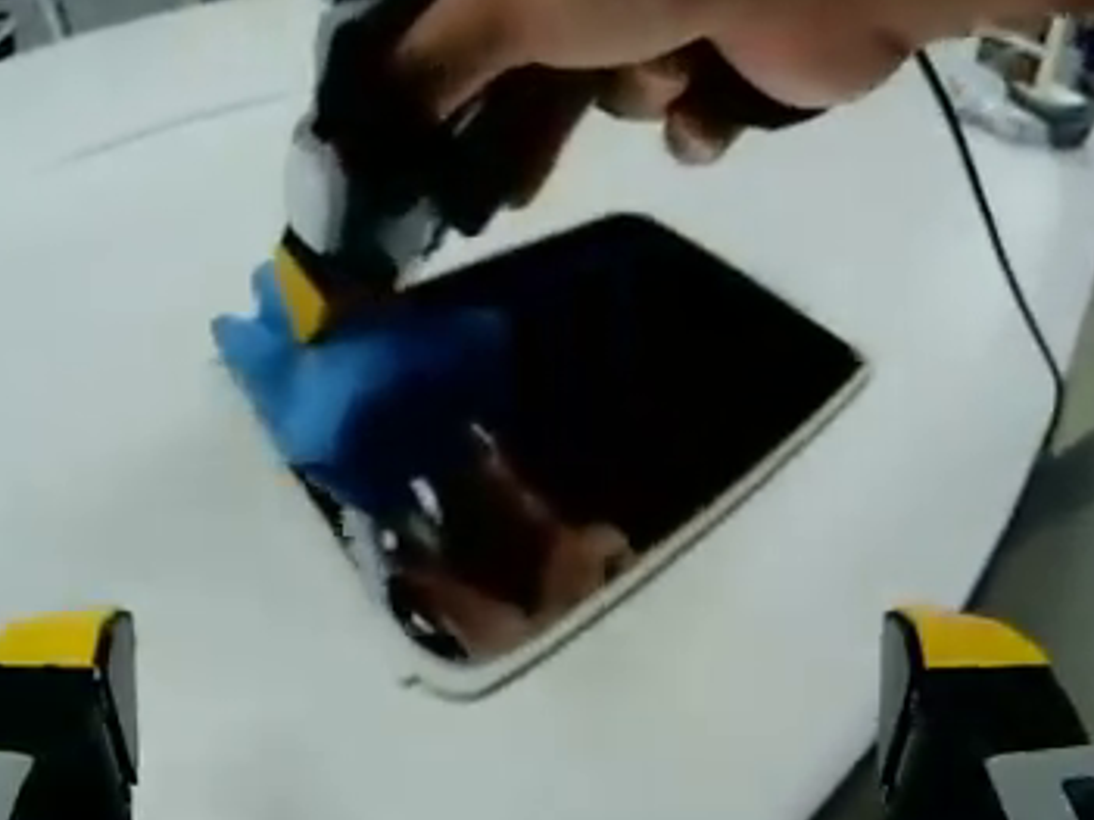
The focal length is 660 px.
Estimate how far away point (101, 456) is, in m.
0.213
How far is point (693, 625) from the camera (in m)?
0.173
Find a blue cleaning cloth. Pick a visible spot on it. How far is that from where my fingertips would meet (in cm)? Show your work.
Where the fingertips would meet: pixel (478, 581), depth ≈ 12.4 cm
Blue cleaning cloth: pixel (369, 406), depth ≈ 20.1 cm
Ahead = object depth - fingertip depth = 20.1 - 12.4 = 7.7 cm
Right of the fingertips ≈ -3.5 cm
Down from the fingertips ≈ -2.6 cm
Distance = √(ahead² + right² + down²) = √(7.7² + (-3.5)² + (-2.6)²) = 8.8 cm
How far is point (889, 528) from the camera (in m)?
0.197
